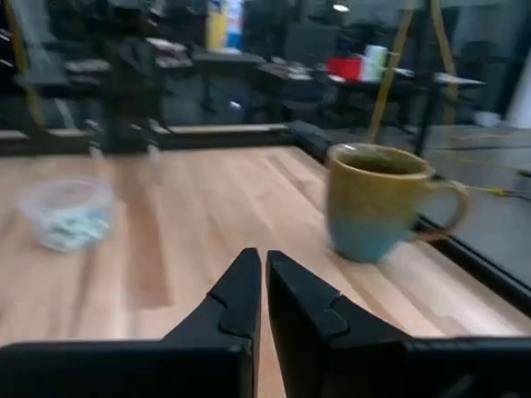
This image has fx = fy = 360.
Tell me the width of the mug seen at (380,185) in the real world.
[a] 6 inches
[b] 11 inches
[a]
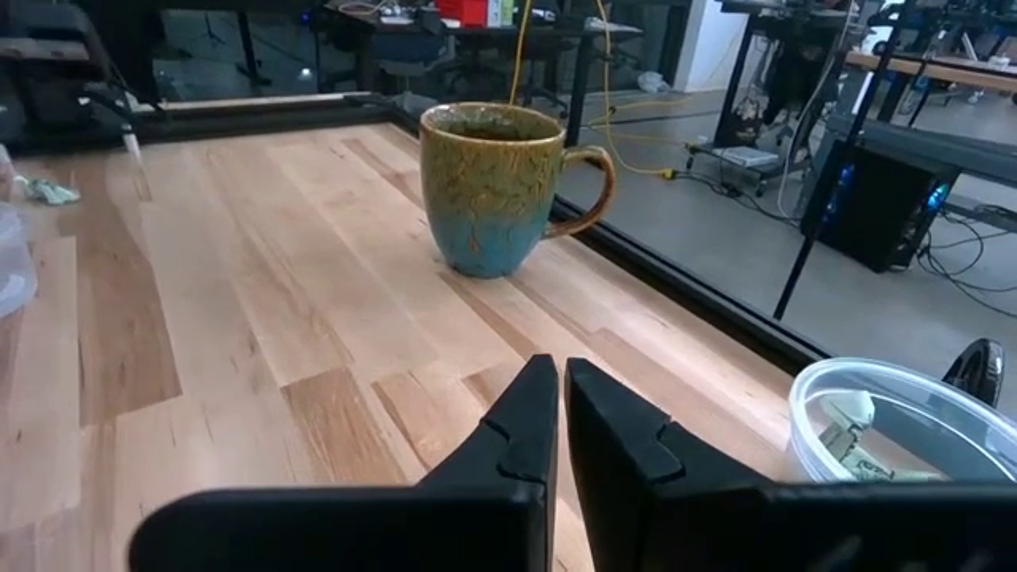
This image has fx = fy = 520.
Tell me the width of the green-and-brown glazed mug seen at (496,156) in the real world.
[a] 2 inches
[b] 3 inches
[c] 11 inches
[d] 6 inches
[d]
